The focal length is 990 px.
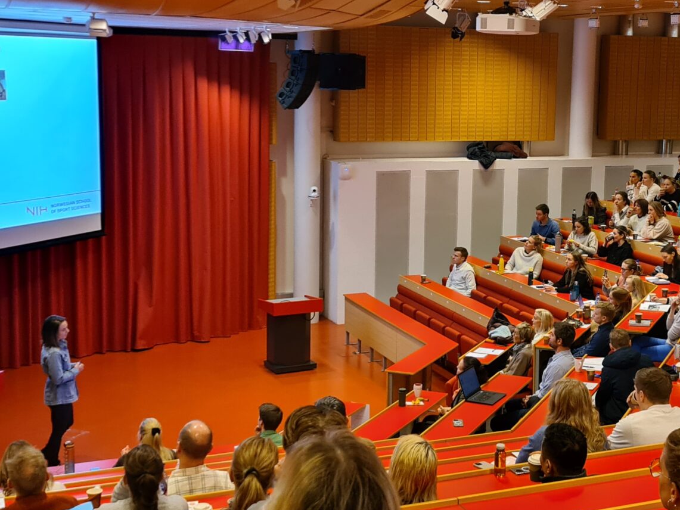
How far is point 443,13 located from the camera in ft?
24.1

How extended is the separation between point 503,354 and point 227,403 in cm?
327

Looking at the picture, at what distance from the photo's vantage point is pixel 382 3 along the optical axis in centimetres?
995

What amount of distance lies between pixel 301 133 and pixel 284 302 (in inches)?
126

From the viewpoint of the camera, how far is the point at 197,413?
10525 mm

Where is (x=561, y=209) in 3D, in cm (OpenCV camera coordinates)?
(358, -74, 1570)

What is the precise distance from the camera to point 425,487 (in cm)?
377

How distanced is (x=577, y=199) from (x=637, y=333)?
8.13 meters

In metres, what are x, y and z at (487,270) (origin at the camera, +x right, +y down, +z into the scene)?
(1.88, 0.20, 12.47)

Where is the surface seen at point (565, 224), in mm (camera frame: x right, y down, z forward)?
(3239, -428, 13902)

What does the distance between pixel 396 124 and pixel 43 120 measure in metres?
5.04

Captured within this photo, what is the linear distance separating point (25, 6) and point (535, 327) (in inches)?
213

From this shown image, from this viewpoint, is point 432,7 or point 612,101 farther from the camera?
point 612,101

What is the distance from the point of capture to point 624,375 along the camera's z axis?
6510mm

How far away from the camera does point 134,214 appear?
42.3ft

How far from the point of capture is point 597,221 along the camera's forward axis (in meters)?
13.6

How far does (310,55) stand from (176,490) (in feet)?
27.8

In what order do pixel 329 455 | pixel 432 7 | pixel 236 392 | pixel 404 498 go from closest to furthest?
pixel 329 455 → pixel 404 498 → pixel 432 7 → pixel 236 392

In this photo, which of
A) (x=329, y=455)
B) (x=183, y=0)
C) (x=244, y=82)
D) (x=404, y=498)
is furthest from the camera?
(x=244, y=82)

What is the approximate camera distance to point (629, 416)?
16.0 ft

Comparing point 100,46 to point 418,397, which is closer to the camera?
point 418,397

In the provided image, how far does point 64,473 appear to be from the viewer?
23.2 feet

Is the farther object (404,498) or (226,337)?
(226,337)
